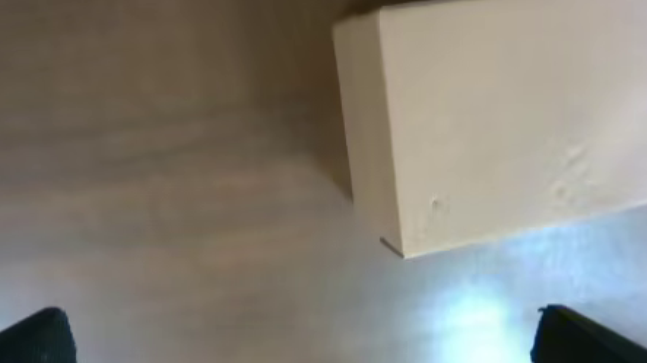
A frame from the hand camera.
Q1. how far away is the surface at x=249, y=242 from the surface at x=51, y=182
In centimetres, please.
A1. Just about 14.2cm.

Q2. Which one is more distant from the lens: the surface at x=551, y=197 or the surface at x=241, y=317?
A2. The surface at x=241, y=317 is the more distant one.

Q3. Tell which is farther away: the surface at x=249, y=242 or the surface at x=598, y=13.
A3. The surface at x=249, y=242 is further.

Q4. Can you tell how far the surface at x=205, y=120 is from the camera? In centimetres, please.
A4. Around 33.0cm.

